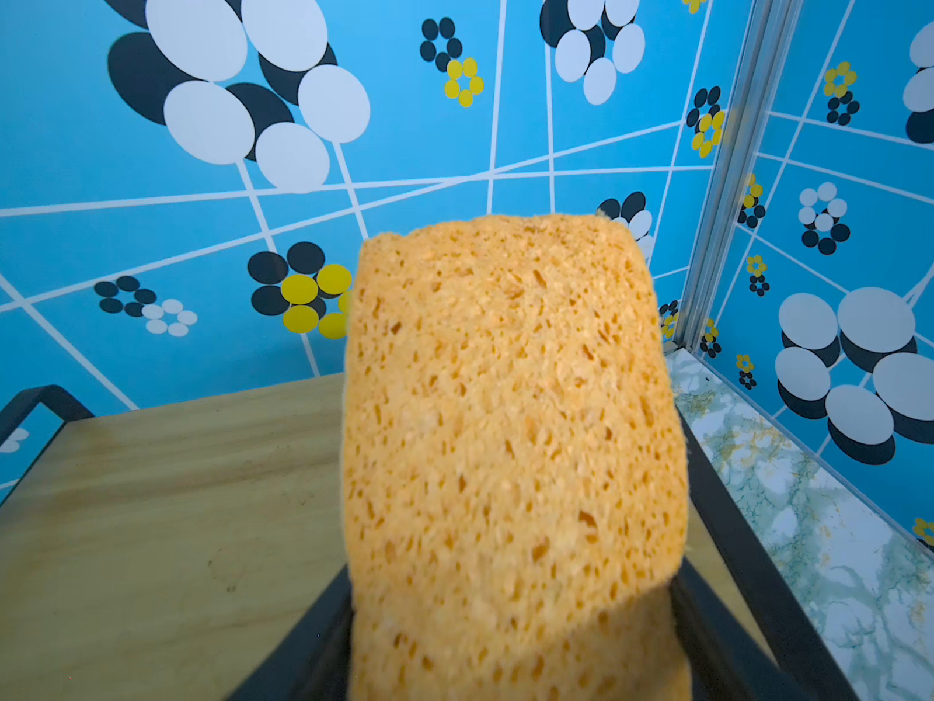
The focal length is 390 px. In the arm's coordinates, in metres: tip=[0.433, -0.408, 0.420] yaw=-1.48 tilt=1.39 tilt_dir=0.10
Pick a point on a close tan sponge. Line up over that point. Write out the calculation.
Close tan sponge: pixel (508, 425)
Where the gripper would land: (514, 553)
Offset right in the image ≈ 0.001 m
Offset up in the image ≈ 0.003 m
Image right, in the arm's axes = (cos(yaw), sin(yaw)) = (cos(-1.48), sin(-1.48)) = (0.091, -0.996)
Image up, in the arm's axes = (-sin(yaw), cos(yaw)) = (0.996, 0.091)
Move = offset right × image right + offset up × image up = 0.001 × (0.091, -0.996) + 0.003 × (0.996, 0.091) = (0.003, -0.001) m
Goal = tip + move = (0.433, -0.408) + (0.003, -0.001) = (0.436, -0.409) m
Length of the move = √(0.003² + (-0.001)²) = 0.003 m
Already lined up (within 0.02 m)? 0.003 < 0.02, so yes
